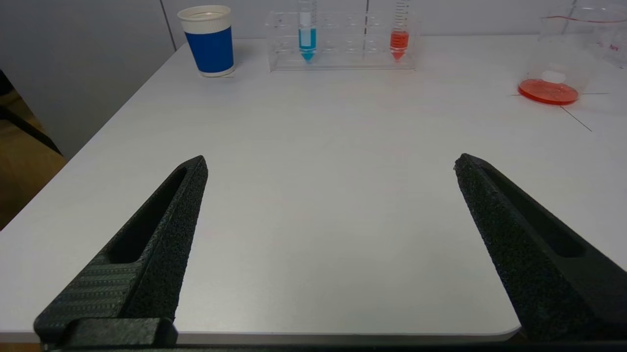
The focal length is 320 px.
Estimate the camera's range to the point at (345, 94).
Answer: 45.8 cm.
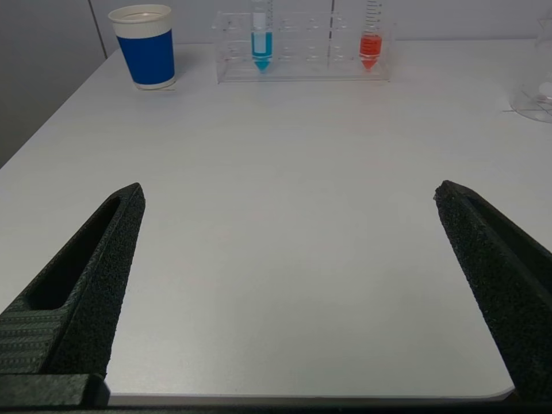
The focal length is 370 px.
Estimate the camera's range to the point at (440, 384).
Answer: 21.1 cm.
